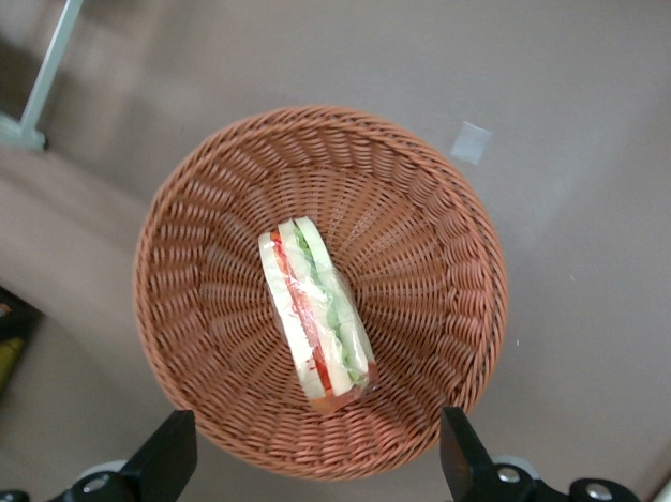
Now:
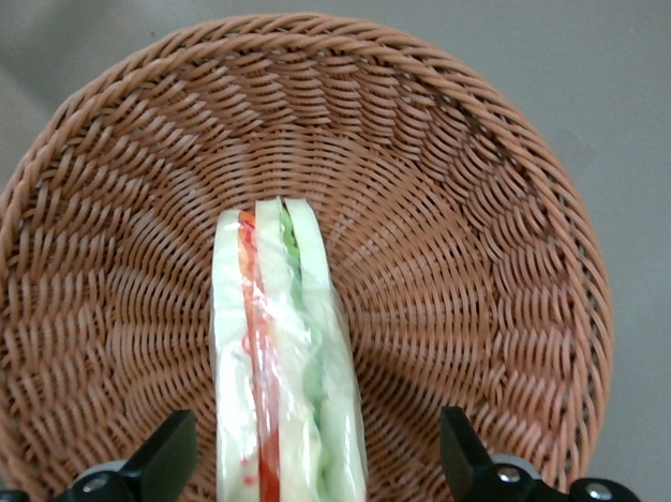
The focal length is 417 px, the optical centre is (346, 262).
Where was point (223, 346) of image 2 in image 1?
[282, 312]
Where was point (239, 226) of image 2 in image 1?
[272, 244]
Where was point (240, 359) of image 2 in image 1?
[293, 316]
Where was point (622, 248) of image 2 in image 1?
[519, 193]
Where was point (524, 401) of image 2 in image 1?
[466, 306]
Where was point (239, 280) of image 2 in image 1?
[281, 276]
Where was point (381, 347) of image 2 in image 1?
[375, 294]
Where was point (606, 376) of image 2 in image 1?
[503, 280]
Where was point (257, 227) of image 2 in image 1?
[283, 241]
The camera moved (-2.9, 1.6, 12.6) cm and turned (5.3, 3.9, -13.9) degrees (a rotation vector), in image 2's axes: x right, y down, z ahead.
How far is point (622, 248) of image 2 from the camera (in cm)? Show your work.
Same point in image 1: (519, 193)
Lens distortion: small
With the camera's turn undone = (519, 193) rotated by (-5.3, -3.9, 13.9) degrees = (492, 272)
Disparity in x = 492 - 622 = -130 px
Pixels from centre = 492 - 346 = 146 px
Depth = (focal length · move right - pixels from centre · move ahead) / disparity = (417 · (-2.9) - 146 · 12.6) / (-130) = (-1209.3 - 1839.6) / (-130) = -3048.9 / (-130) = 23.5 cm
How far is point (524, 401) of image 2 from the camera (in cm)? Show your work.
Same point in image 1: (466, 306)
Lens distortion: small
With the camera's turn undone = (466, 306) rotated by (-5.3, -3.9, 13.9) degrees = (419, 368)
Disparity in x = 419 - 524 = -105 px
Pixels from centre = 419 - 346 = 73 px
Depth = (focal length · move right - pixels from centre · move ahead) / disparity = (417 · (-2.9) - 73 · 12.6) / (-105) = (-1209.3 - 919.8) / (-105) = -2129.1 / (-105) = 20.3 cm
